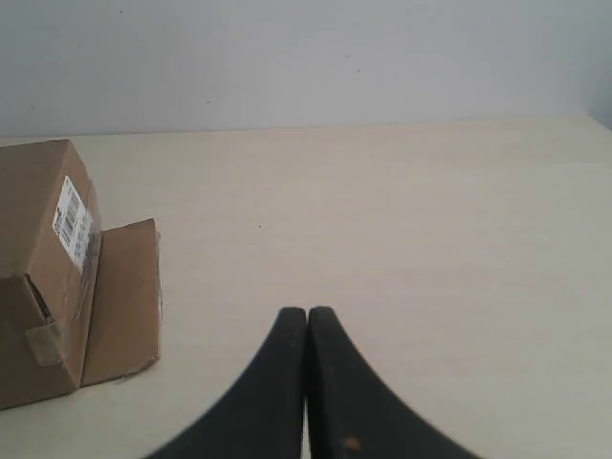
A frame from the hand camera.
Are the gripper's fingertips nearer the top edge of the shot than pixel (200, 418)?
Yes.

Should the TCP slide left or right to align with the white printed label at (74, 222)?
The white printed label at (74, 222) lies to the gripper's left.

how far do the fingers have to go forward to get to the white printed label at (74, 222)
In the gripper's forward direction, the gap from the tips to the white printed label at (74, 222) measures 9.4 inches.

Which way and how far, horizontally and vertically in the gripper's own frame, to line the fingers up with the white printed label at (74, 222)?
To line the gripper up with the white printed label at (74, 222) in its own frame, it should move 6.8 inches to the left and 2.5 inches down.

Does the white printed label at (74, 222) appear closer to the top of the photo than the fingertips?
Yes.

